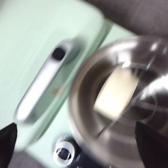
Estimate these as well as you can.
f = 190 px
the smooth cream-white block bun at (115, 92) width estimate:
36 millimetres
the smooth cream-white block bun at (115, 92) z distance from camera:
231 millimetres
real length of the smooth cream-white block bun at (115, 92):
65 millimetres
